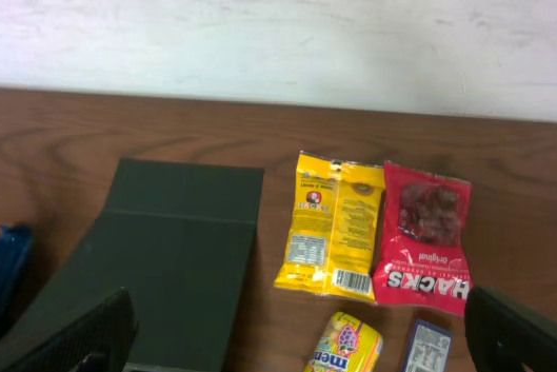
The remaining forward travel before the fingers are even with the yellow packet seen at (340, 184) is 0.312 m.
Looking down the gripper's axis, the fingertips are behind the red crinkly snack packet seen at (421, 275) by 0.229 m.
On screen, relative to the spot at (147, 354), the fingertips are higher.
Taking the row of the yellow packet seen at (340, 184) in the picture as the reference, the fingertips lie below it.
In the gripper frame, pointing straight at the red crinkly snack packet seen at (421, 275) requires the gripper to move down.
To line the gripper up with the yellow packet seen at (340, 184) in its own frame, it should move 0.055 m to the right and 0.100 m down.
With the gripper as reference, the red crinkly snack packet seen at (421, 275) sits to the right.
